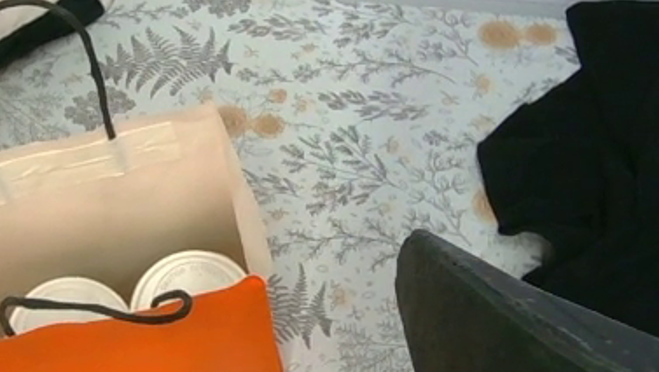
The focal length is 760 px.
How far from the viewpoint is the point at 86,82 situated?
0.781 metres

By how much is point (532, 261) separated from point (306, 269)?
0.188 m

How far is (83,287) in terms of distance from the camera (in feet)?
1.654

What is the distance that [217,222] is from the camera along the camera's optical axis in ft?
1.756

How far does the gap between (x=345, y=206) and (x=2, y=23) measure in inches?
14.94

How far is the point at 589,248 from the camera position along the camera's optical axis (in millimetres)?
634

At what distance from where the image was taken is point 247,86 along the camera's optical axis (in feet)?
2.557

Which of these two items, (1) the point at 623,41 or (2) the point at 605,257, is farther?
(1) the point at 623,41

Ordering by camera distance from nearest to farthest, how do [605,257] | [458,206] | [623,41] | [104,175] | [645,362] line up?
[645,362]
[104,175]
[605,257]
[458,206]
[623,41]

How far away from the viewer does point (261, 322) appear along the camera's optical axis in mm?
437

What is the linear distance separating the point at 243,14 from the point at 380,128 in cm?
21.1

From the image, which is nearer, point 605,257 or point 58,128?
point 605,257

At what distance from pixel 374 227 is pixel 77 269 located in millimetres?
277

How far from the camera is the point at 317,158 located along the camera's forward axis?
735 millimetres

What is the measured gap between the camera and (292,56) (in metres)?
0.800

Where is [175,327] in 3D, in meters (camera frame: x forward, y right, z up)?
(0.403, -0.083, -0.076)

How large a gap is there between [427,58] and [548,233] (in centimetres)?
23.3

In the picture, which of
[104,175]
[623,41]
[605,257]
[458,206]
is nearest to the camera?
[104,175]

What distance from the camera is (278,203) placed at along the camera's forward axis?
0.709 m

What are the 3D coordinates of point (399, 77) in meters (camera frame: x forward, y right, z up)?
(0.785, 0.066, 0.110)

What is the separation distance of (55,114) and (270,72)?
231 millimetres

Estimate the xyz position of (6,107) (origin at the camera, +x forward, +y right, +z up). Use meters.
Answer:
(0.764, -0.347, 0.084)

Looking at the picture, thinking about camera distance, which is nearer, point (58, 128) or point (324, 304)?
point (324, 304)
